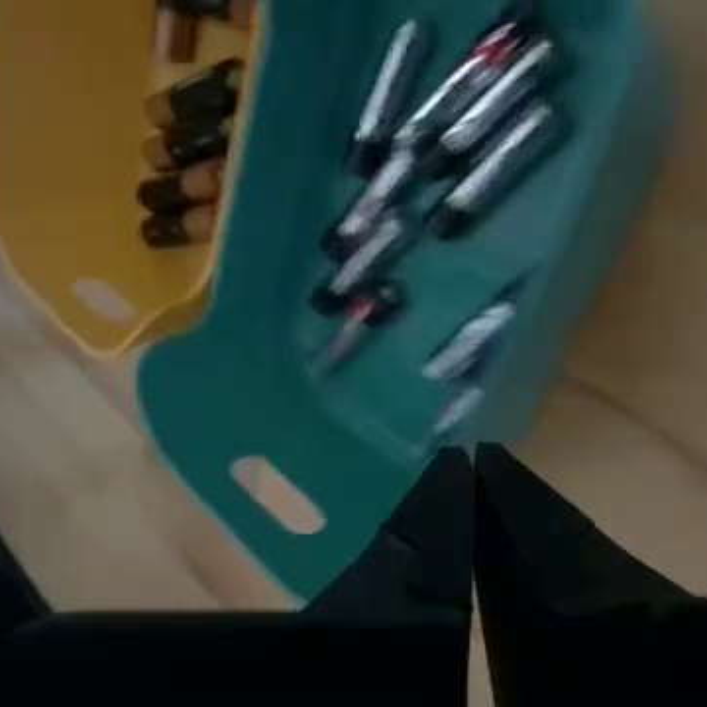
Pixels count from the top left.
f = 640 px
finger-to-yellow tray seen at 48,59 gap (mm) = 227
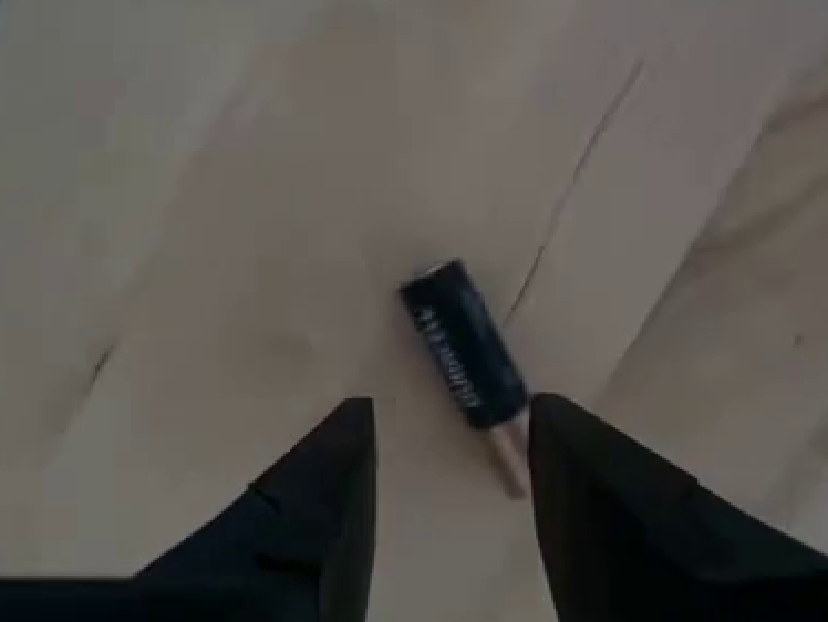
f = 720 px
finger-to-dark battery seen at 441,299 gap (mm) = 42
